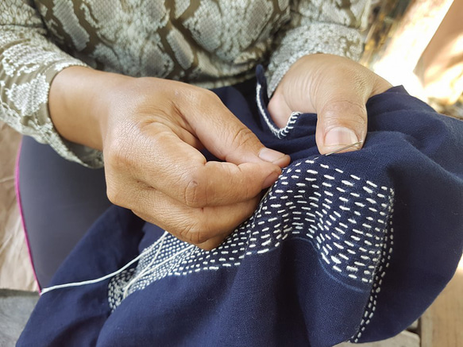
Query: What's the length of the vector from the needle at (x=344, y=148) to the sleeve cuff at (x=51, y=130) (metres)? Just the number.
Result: 0.197
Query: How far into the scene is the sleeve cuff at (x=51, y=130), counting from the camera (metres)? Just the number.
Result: 0.279
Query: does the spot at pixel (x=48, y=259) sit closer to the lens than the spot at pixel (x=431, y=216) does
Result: no
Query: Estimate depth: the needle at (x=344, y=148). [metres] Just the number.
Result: 0.194
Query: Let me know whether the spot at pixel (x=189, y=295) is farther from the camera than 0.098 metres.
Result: yes
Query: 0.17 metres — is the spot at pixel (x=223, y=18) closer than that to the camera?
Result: no
